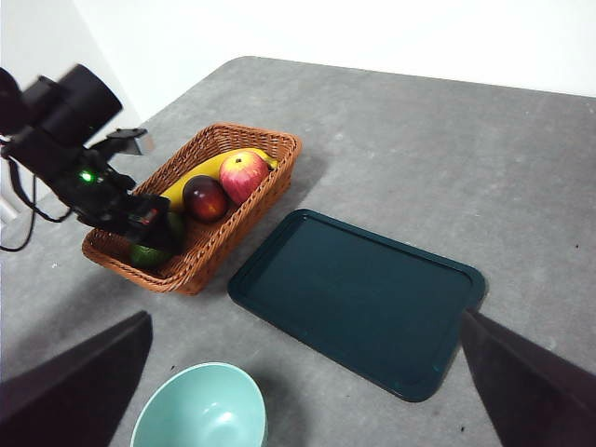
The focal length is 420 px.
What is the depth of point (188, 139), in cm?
81.2
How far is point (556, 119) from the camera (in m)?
0.622
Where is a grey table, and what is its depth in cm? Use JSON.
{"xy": [419, 150], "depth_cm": 64.2}
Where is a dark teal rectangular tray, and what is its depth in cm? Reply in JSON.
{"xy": [358, 298], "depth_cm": 47.6}
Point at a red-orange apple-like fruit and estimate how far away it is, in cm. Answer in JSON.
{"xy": [243, 173], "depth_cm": 57.8}
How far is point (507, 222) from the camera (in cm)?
51.1
